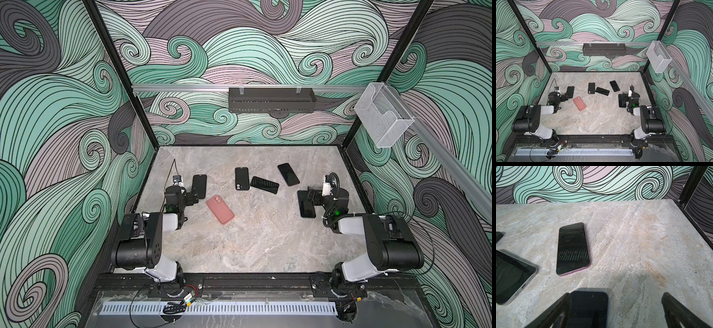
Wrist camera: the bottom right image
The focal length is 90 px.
[INFO] lateral move to align with the blue-edged phone @ [589, 307]: 4.1 cm to the left.
[INFO] up/down move to align with the blue-edged phone @ [589, 307] (tool frame): 6.0 cm down.
[INFO] the blue-edged phone @ [589, 307] distance from lens: 14.5 cm.
